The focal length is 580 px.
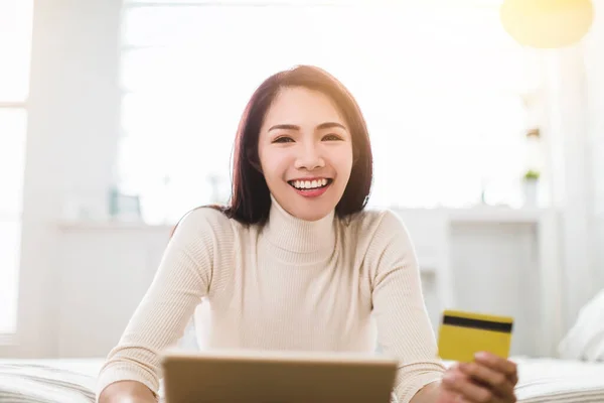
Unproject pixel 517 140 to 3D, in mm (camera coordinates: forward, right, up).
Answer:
(3189, 1185, 334)

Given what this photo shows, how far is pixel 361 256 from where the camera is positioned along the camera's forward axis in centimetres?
128

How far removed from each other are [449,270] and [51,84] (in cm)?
218

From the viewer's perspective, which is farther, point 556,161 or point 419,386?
point 556,161

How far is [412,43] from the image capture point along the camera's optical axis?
10.3ft

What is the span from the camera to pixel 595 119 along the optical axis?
2811 millimetres

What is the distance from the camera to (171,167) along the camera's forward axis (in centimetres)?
318

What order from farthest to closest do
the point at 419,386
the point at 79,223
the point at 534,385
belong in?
the point at 79,223
the point at 534,385
the point at 419,386

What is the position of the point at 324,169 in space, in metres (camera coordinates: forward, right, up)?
(1.18, 0.05, 0.06)

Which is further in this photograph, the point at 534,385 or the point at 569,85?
the point at 569,85

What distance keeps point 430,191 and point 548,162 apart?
0.62m

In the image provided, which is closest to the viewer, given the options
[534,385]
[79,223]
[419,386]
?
[419,386]

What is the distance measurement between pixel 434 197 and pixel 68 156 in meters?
1.93

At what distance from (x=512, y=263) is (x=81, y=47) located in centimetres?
254

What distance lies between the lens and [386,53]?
315cm

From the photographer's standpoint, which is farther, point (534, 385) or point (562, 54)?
point (562, 54)

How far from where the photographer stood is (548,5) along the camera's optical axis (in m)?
2.33

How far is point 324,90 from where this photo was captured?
4.06 feet

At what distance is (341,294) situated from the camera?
1.27 m

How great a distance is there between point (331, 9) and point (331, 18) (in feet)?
0.17

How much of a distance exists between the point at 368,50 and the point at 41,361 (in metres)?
2.33

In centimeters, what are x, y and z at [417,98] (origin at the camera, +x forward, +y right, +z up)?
(315, 62, 56)

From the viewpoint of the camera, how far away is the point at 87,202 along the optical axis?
118 inches
